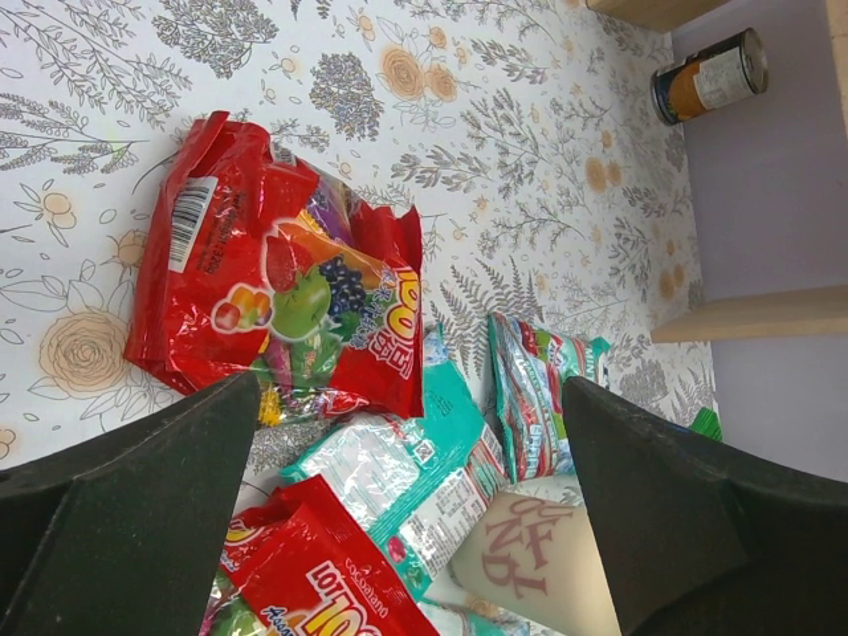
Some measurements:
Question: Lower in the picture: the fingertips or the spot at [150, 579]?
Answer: the spot at [150, 579]

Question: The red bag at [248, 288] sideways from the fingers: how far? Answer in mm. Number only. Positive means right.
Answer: -76

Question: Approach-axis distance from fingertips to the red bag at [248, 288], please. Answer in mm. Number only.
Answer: 84

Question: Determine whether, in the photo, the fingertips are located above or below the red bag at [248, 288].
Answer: below

